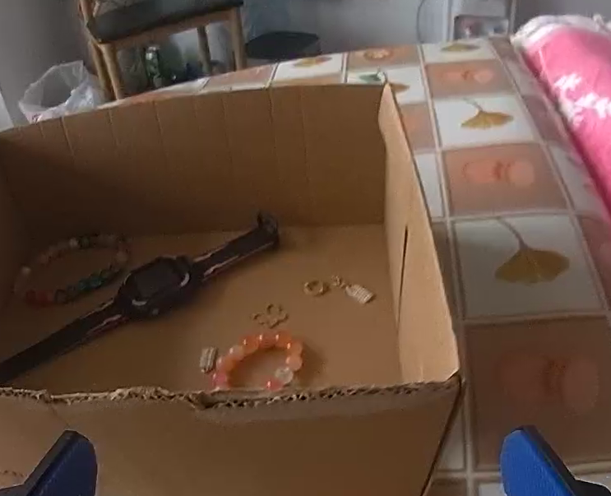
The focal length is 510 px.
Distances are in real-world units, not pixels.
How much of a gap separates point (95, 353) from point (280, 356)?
0.12 m

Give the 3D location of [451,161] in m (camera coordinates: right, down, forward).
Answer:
(0.125, -0.076, 0.416)

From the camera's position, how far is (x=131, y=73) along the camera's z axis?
5.585 feet

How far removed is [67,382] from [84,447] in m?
0.21

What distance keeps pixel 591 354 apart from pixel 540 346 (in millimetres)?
32

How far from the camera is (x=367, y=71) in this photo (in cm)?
58.2

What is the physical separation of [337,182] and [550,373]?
0.19m

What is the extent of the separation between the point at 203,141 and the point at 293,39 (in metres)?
1.38

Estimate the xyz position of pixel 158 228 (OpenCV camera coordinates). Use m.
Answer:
(-0.111, -0.016, 0.371)

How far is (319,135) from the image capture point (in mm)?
320

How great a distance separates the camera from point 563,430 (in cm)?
22.5

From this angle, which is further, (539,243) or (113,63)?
(113,63)

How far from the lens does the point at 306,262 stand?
13.39 inches

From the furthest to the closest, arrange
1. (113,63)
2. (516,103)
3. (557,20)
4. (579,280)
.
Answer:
(113,63), (557,20), (516,103), (579,280)

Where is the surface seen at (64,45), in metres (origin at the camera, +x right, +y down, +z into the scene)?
(-0.932, -0.813, 1.699)

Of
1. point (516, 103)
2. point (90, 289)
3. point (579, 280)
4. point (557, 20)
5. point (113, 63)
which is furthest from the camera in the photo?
point (113, 63)

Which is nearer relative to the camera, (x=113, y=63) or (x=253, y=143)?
(x=253, y=143)

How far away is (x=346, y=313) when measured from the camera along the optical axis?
0.30 m

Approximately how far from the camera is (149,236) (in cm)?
37.5

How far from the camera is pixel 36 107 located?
1.46m

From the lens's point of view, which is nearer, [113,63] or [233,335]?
[233,335]

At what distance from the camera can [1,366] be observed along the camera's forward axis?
282mm

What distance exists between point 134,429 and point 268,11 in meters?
1.81
